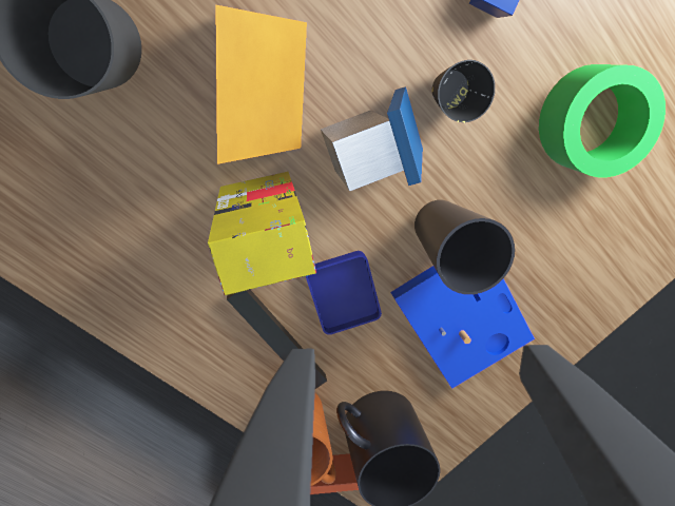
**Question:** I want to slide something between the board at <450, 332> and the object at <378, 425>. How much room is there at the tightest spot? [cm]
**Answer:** 5.5 centimetres.

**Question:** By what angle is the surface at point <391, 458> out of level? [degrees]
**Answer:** 90°.

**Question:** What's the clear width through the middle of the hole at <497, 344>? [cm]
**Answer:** 3.1 centimetres.

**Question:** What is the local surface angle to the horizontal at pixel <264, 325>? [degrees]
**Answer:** 0°.

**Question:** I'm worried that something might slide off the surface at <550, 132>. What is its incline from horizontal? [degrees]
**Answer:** 90°.

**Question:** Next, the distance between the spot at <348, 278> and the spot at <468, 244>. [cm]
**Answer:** 13.8 centimetres.

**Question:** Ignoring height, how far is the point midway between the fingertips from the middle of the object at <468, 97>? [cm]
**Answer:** 16.3 centimetres.

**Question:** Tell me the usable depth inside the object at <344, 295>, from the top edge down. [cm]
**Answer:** 1.1 centimetres.

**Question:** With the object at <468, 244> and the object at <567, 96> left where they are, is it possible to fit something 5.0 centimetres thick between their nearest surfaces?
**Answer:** Yes.

